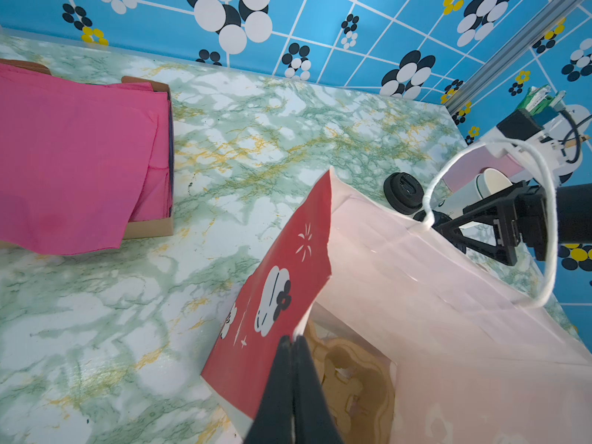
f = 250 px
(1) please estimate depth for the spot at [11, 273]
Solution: Roughly 26.4 centimetres from the viewpoint.
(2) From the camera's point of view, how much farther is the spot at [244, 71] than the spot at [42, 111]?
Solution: 23.0 centimetres.
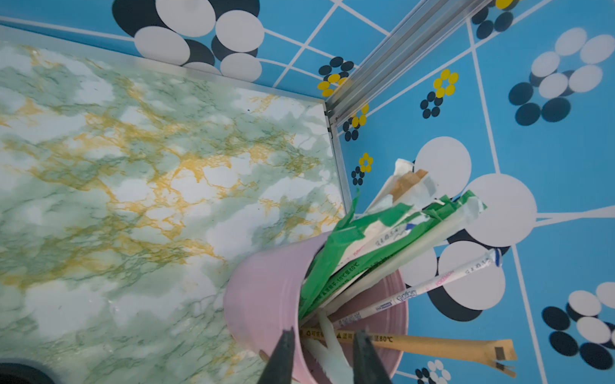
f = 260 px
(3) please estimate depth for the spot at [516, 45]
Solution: Roughly 25.4 centimetres from the viewpoint.
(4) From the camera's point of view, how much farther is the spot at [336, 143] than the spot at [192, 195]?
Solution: 19.3 centimetres.
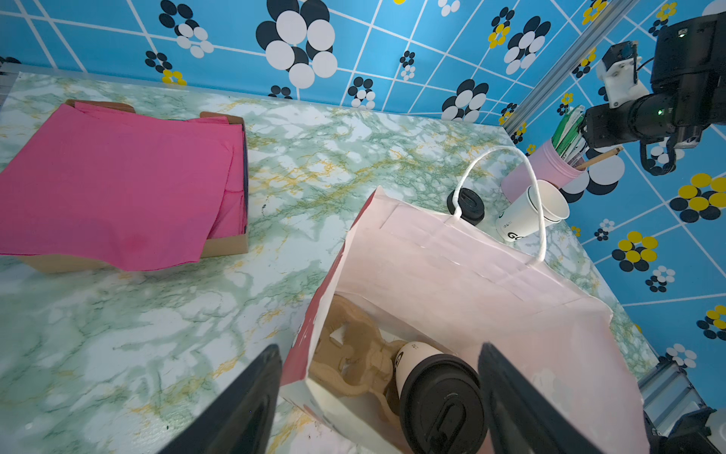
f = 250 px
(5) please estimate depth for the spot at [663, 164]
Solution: Roughly 59.2 centimetres from the viewpoint.
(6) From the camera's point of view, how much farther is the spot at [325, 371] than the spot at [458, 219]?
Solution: 9.0 centimetres.
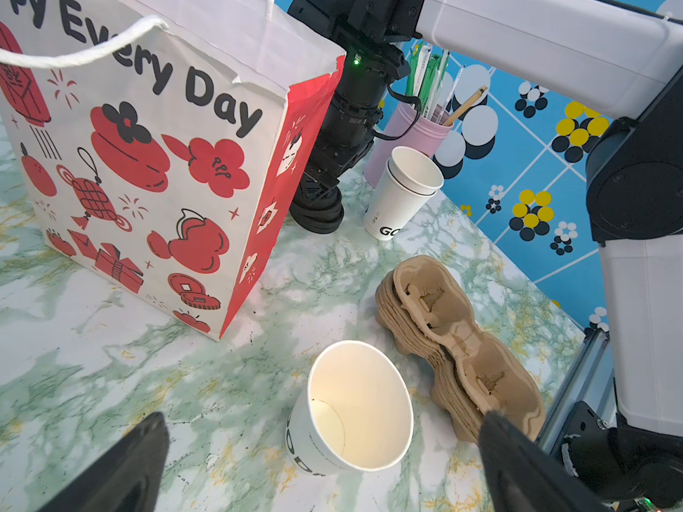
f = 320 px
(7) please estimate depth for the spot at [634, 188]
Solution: Roughly 22.7 centimetres from the viewpoint.
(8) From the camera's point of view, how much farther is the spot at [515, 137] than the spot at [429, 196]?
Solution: 19.8 centimetres.
